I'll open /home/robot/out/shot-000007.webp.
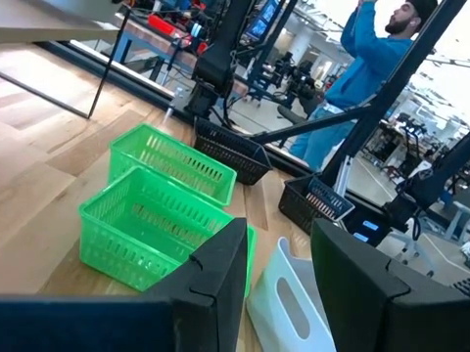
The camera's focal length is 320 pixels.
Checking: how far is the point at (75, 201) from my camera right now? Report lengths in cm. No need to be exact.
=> ~35 centimetres
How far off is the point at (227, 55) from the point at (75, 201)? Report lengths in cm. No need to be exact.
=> ~47 centimetres
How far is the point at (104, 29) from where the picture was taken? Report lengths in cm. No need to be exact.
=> ~41 centimetres
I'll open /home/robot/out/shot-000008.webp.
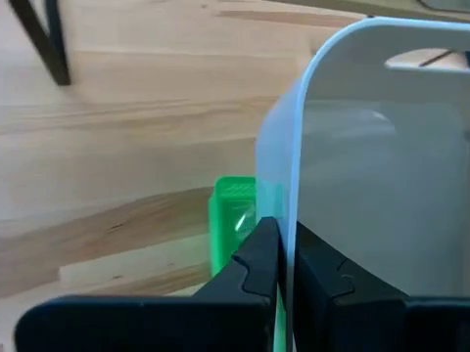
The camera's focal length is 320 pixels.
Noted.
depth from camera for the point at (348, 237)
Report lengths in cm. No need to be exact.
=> ~16 centimetres
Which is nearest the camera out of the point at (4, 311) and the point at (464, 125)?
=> the point at (464, 125)
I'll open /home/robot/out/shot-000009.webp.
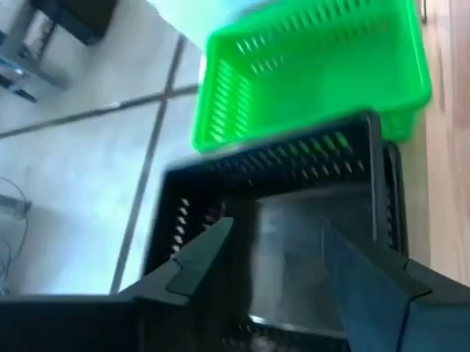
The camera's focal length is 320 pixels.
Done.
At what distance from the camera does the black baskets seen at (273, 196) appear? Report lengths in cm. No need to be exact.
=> ~24 centimetres
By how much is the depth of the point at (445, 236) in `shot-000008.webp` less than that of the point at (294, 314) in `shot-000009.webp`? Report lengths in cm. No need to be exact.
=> 3 centimetres
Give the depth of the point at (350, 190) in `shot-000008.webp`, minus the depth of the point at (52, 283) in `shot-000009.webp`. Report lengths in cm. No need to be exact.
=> -194 centimetres
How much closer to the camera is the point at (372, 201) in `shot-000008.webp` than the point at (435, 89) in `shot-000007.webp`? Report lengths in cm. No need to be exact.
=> 343 centimetres
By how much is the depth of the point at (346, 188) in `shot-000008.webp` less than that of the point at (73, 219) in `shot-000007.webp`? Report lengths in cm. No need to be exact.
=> 16 centimetres
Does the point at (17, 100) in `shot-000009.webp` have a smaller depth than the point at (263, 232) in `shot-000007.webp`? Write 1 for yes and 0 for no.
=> 0
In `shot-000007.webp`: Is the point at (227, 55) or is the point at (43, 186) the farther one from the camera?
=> the point at (227, 55)
